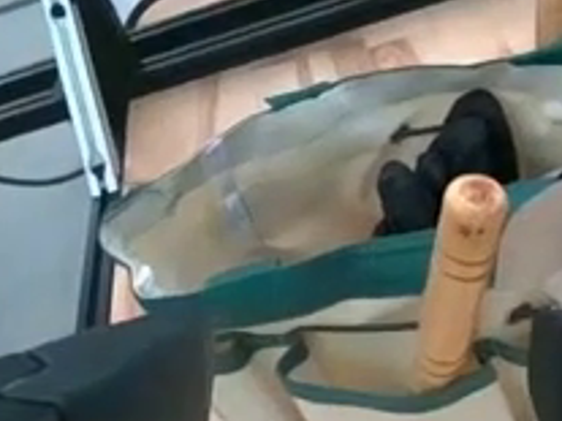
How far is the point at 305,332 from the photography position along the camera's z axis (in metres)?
0.308

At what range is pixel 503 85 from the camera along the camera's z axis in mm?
339

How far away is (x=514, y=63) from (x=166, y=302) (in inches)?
6.17

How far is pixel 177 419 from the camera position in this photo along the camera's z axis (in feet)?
0.300

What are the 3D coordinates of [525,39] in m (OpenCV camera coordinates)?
(0.165, -0.115, 0.592)

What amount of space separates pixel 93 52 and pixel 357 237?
0.361 meters

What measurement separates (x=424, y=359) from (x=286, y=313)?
0.158 feet

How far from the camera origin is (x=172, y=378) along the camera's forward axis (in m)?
0.090

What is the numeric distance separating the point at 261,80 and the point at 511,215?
441 millimetres

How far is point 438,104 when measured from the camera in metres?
0.344

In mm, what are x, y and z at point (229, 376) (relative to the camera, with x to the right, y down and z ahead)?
(-19, 62, 335)

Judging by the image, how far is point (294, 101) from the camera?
35.1 centimetres

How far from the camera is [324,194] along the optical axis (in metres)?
0.353

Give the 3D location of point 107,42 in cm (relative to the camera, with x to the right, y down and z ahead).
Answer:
(-12.9, -12.5, 65.7)

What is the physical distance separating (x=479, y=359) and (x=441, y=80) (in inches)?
4.48

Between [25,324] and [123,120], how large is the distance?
1282 mm

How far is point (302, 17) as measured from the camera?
2.188 feet

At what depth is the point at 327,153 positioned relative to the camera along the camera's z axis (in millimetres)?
346
